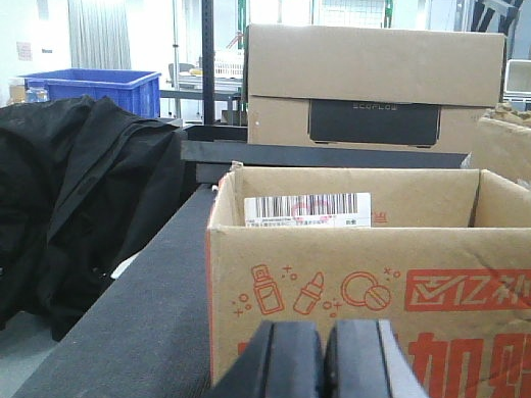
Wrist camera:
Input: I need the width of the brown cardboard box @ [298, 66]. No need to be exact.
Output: About 8in
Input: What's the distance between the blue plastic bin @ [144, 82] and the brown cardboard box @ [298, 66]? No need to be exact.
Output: About 28in
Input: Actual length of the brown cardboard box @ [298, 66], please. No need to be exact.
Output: About 18in
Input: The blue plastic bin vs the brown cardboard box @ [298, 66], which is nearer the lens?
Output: The brown cardboard box
